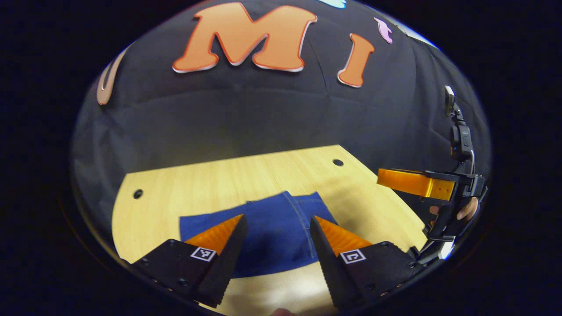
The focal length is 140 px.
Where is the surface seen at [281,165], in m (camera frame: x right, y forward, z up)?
(0.005, 0.514, -0.022)

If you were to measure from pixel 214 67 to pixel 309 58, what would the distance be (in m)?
0.272

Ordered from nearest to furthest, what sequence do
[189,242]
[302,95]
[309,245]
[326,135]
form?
[189,242] < [309,245] < [302,95] < [326,135]

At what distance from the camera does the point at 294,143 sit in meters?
0.570

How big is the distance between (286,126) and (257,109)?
13.1 cm

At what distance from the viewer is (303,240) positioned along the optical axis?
26.6 cm

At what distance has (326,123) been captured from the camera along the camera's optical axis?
21.34 inches

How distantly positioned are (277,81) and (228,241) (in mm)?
423

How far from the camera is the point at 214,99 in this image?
0.325m

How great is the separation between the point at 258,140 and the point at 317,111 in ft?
0.816

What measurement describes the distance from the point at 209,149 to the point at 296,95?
354 millimetres

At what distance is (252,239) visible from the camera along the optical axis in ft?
0.854

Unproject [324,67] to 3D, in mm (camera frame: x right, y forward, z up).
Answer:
(141, 342, 340)

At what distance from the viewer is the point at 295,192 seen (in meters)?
0.415

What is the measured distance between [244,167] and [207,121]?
0.220 m

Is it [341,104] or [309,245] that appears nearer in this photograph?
[309,245]

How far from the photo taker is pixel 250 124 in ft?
1.427

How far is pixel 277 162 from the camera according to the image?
1.727 ft

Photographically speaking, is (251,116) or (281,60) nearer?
(281,60)

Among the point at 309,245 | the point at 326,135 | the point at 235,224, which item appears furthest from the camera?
the point at 326,135

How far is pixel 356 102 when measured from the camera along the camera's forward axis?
1.615 feet

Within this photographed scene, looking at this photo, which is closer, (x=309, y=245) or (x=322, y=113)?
(x=309, y=245)

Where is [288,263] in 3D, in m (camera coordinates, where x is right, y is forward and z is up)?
(0.016, 0.218, -0.243)
